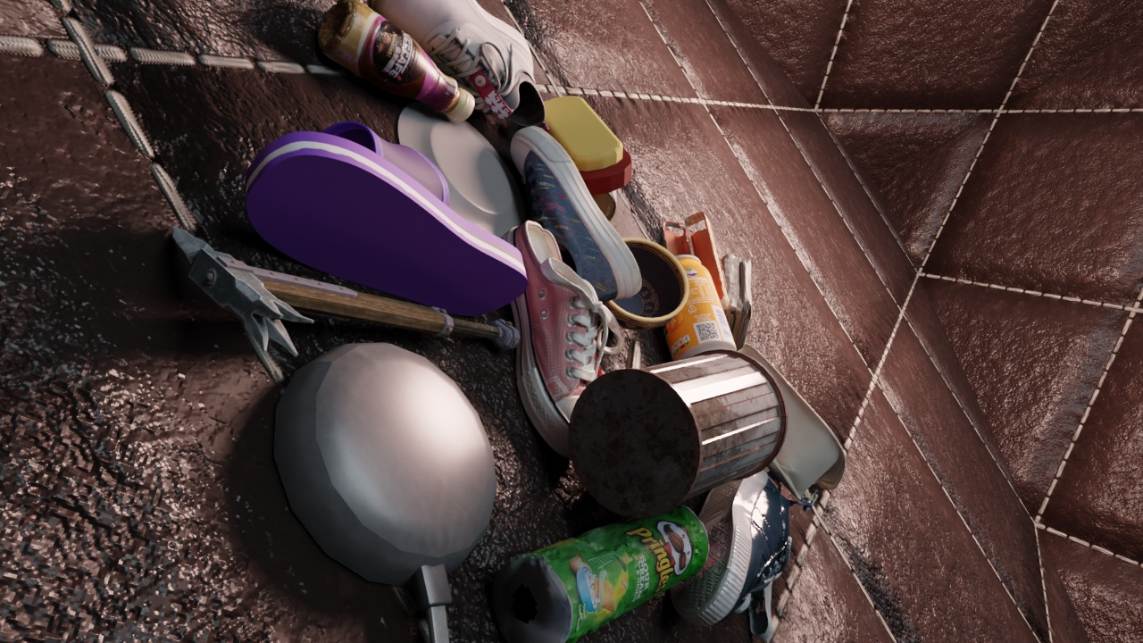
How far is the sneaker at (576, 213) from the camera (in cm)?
89.3
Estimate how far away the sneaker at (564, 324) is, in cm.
77.1
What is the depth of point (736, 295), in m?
1.142
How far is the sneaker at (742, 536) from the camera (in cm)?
80.2
